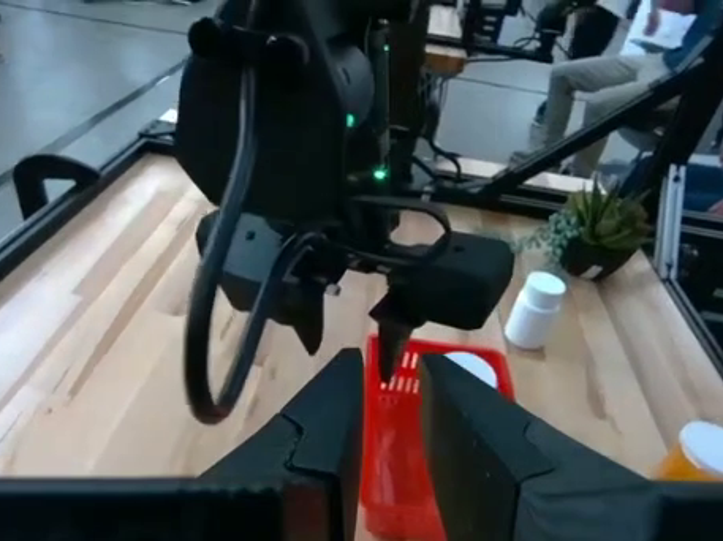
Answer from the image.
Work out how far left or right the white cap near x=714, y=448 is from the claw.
Right by 9.6 inches
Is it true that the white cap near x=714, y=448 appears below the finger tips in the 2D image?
Yes
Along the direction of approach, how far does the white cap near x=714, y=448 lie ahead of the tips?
~7.9 inches
